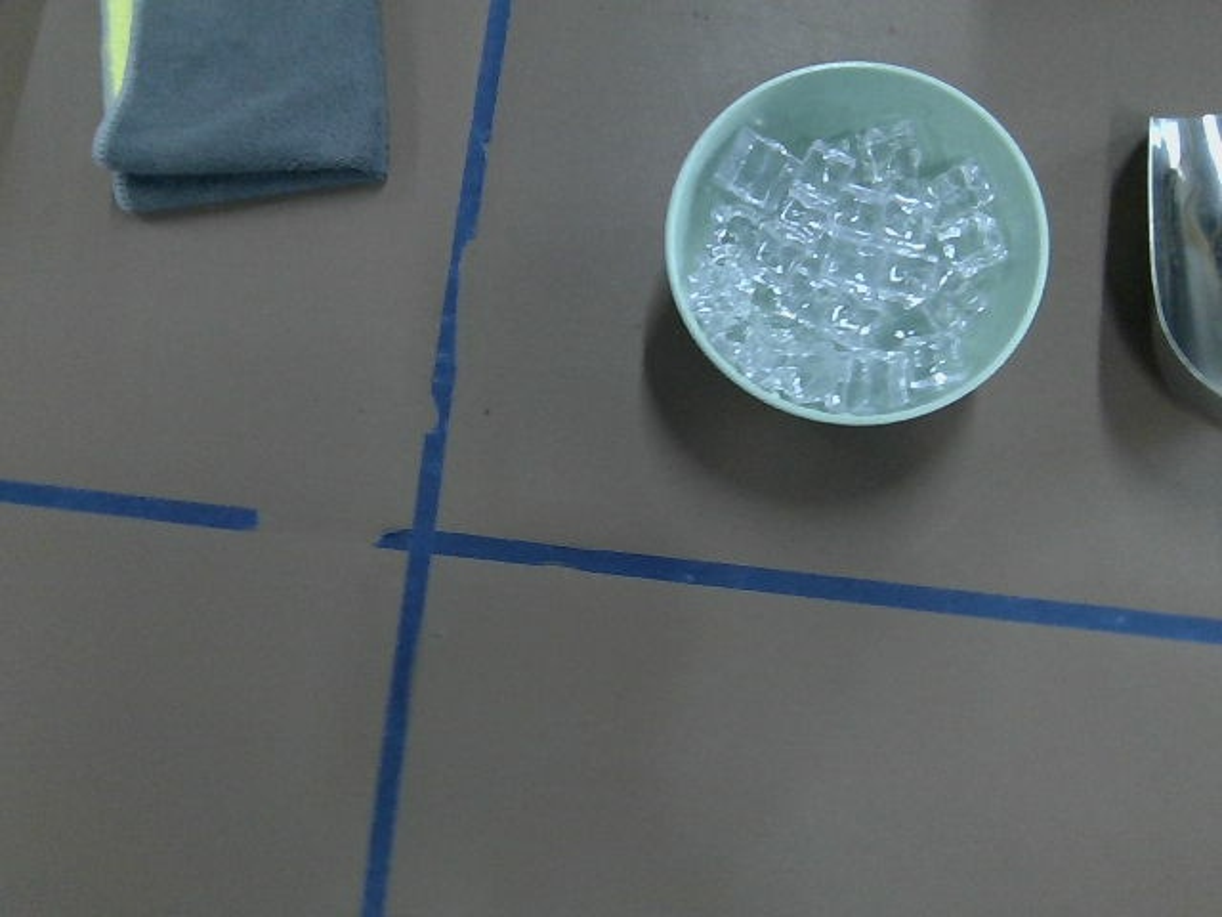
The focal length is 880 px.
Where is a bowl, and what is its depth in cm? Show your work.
Pixel: (804, 106)
Endpoints: (665, 243), (1047, 243)
Apparent size = 1047 − 665 = 382 px
True size ≈ 13.6 cm
Distance from the camera = focal length × true size / apparent size = 880 × 13.6 / 382 = 31.3 cm
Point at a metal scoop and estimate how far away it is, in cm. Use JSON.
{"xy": [1186, 144], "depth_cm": 35.5}
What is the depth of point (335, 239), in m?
0.391
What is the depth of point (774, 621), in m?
0.358
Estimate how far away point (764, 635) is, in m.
0.357
